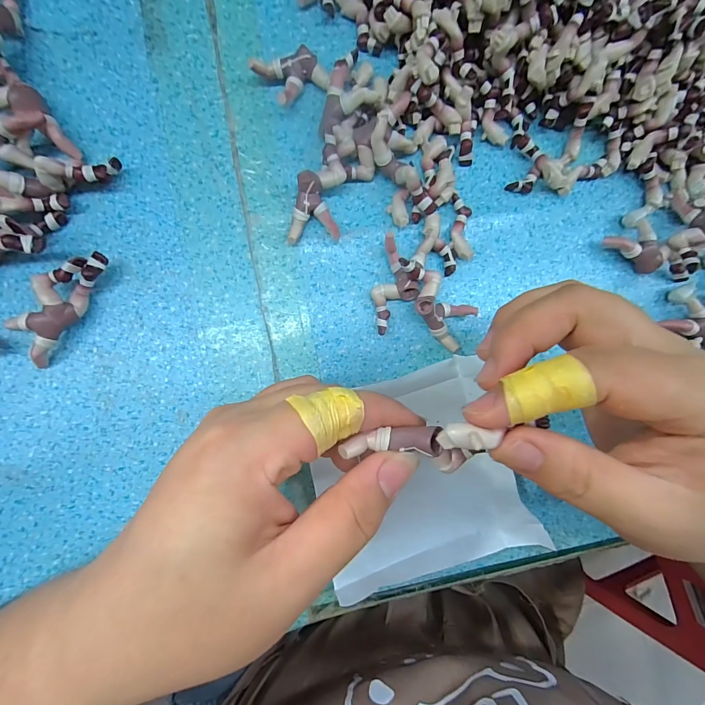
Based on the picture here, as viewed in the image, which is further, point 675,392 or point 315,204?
point 315,204

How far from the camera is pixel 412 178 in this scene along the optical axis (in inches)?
7.24

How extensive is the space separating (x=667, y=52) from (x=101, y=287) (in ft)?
1.06

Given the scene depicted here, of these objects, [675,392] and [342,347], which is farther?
[342,347]

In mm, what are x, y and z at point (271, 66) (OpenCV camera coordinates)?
(-43, -151, 185)

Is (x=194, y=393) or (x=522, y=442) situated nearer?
(x=522, y=442)

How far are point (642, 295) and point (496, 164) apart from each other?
0.12m

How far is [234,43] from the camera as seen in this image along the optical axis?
0.633 ft

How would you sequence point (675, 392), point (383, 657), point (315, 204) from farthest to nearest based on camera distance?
point (383, 657), point (315, 204), point (675, 392)

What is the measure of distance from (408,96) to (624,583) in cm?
103.9

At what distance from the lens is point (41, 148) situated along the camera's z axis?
18.1 cm

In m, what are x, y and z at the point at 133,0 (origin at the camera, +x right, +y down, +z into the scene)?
(-0.116, -0.187, 0.186)

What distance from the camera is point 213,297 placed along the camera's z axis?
195 mm

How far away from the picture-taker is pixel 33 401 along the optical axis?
186 millimetres

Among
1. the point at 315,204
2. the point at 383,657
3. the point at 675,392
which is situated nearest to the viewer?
the point at 675,392

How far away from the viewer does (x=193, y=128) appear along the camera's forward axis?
19.1 centimetres

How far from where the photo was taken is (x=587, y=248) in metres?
0.22

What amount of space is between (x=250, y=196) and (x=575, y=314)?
17.0 cm

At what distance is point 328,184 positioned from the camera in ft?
0.61

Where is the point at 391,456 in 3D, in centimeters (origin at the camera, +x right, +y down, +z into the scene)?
(1.4, 3.7, 12.4)

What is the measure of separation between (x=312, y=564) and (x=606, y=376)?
0.336 feet

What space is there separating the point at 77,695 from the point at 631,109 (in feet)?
1.14

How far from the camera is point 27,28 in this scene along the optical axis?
0.18 metres
